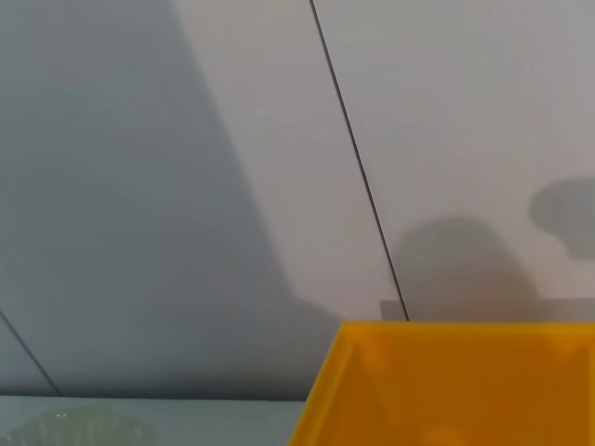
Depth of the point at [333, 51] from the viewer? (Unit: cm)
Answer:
approx. 31.3 centimetres
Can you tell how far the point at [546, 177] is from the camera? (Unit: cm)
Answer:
approx. 31.5 centimetres
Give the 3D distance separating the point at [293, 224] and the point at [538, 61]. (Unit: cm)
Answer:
approx. 18.1 centimetres
